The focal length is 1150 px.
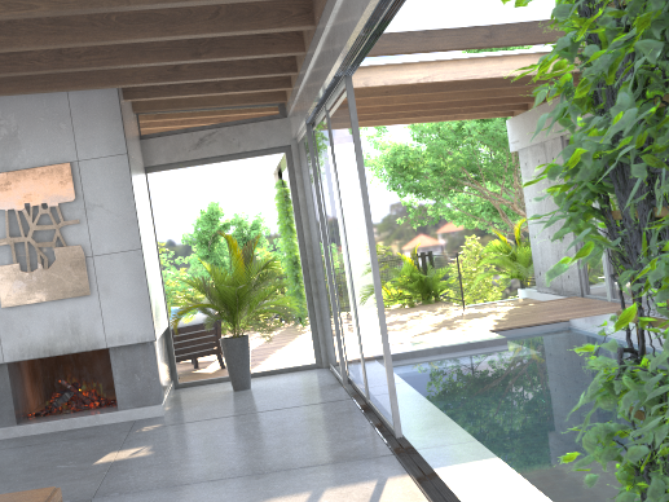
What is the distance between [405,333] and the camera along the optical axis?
53.2 feet

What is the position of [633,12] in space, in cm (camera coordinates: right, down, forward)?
(56, -45, 225)

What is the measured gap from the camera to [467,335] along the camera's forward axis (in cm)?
1486

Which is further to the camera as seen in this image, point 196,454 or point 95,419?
point 95,419

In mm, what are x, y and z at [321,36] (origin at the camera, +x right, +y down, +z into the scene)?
(-101, -1531, 8344)

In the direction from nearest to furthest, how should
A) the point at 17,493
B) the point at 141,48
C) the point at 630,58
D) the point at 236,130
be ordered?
the point at 630,58 → the point at 17,493 → the point at 141,48 → the point at 236,130

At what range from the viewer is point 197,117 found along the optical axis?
13631 mm

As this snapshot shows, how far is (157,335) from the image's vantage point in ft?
38.2

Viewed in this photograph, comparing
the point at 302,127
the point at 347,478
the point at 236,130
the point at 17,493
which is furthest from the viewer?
the point at 236,130

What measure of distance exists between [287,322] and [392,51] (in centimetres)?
345

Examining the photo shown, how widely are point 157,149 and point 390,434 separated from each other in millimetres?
5925

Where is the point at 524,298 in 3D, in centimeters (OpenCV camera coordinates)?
(343, 87, 2135)

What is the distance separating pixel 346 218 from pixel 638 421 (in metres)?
7.46

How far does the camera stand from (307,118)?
11.4 meters

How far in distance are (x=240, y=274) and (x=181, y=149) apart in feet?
6.53

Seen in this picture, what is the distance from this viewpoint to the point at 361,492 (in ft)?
23.2

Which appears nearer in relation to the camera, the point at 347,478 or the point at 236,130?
the point at 347,478

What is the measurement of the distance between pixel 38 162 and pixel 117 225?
1018mm

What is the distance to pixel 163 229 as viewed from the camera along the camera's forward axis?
44.7 ft

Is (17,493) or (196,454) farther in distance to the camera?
(196,454)

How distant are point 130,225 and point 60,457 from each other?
267cm

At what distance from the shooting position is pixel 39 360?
13.3 metres

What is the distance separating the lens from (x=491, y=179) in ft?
86.5
